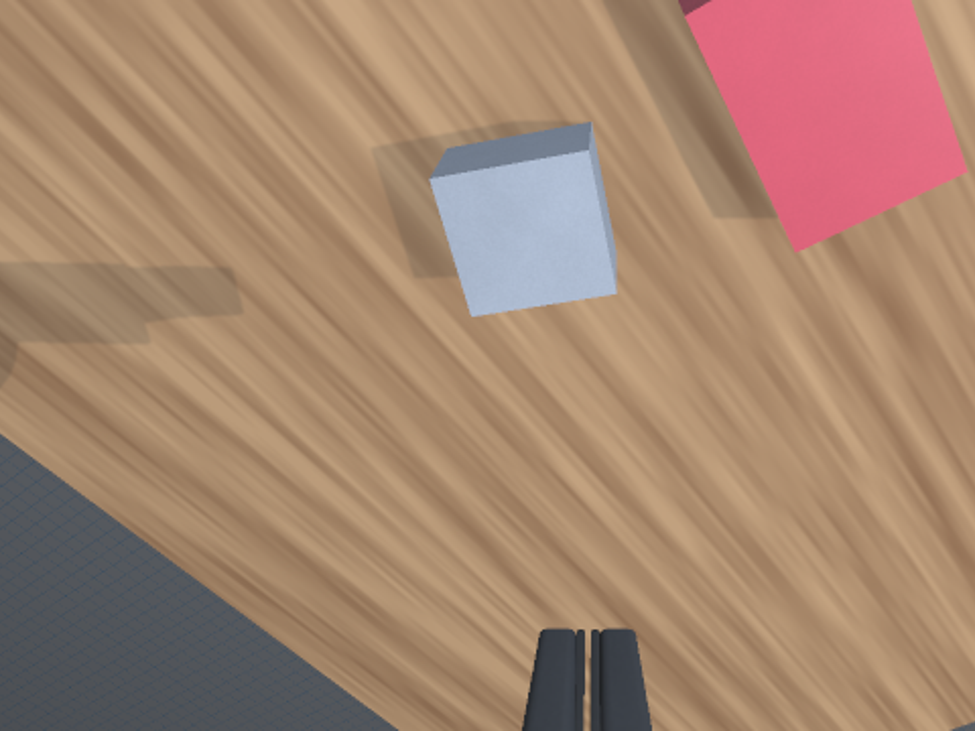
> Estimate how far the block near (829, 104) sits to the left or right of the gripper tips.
right: 53 mm
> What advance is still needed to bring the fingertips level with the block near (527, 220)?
104 mm
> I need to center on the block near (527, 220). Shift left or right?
left
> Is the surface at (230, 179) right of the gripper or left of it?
left
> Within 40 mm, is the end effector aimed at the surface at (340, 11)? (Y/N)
N
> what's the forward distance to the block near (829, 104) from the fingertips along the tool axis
104 mm
